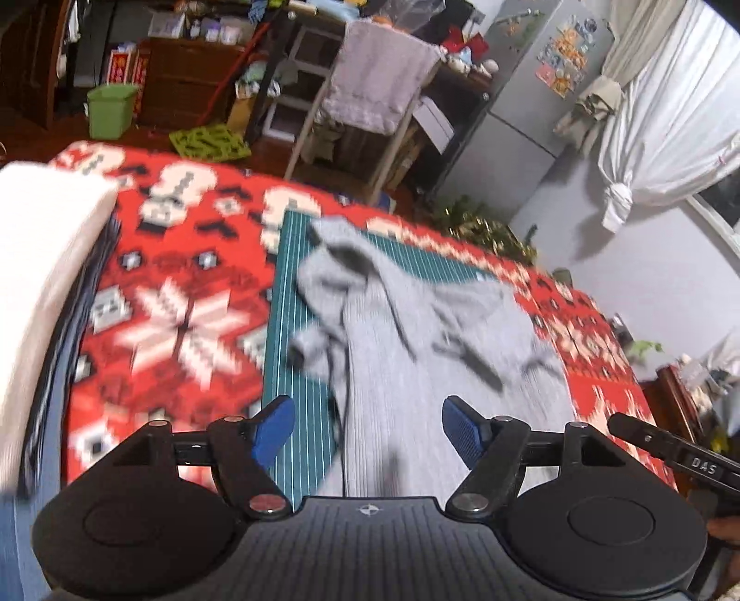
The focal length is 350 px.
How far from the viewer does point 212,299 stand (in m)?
0.25

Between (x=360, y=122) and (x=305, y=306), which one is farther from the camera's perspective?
(x=360, y=122)

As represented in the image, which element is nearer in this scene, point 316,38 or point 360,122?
point 360,122

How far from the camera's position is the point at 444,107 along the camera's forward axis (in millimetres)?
1438

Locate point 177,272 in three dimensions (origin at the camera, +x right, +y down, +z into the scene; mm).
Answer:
(-160, -40, 252)

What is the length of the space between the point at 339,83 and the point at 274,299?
39.97 inches

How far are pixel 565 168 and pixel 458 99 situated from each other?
28.49 inches

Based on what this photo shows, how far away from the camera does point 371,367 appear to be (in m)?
0.26

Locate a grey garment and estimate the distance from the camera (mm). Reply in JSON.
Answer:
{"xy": [416, 342], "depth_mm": 307}

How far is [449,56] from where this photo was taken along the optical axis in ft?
4.15

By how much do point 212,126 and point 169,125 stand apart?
0.26m

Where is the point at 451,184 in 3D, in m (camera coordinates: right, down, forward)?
(0.413, -0.699, 1.638)

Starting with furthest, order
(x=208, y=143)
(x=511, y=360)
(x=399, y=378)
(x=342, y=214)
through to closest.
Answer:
(x=208, y=143), (x=342, y=214), (x=511, y=360), (x=399, y=378)

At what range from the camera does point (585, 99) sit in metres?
1.11

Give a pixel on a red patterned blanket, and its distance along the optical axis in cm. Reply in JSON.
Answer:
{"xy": [185, 287], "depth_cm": 24.7}

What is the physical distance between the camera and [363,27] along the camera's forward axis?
0.79 meters

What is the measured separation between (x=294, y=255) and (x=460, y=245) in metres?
0.28

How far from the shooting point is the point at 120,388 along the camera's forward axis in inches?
6.86

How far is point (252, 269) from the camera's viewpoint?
291mm

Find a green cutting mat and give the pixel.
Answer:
[296,333]
